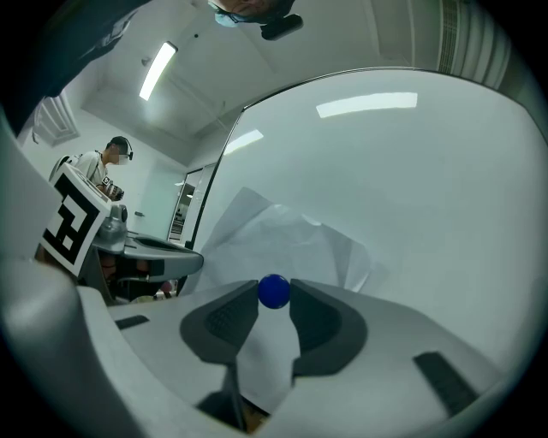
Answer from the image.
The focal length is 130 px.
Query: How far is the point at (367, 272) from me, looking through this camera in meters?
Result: Roughly 0.133 meters
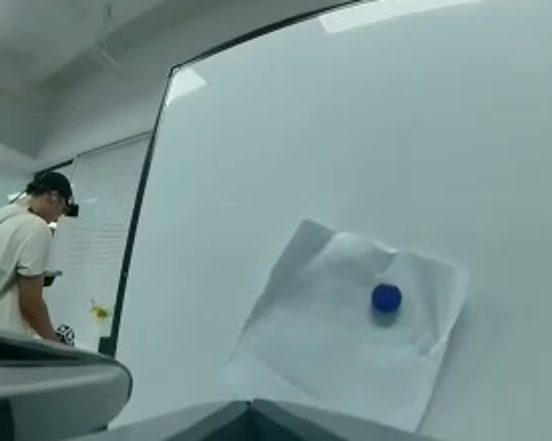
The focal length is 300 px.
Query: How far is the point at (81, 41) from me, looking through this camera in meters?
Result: Roughly 2.646 meters
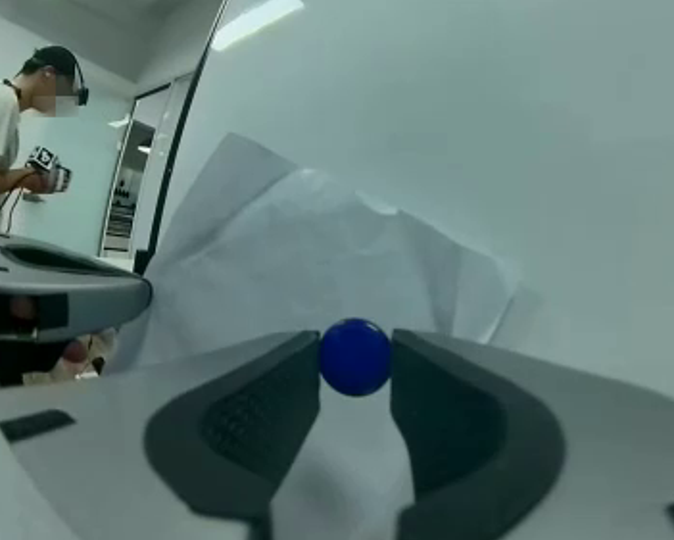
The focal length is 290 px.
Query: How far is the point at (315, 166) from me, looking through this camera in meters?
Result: Roughly 0.221 meters
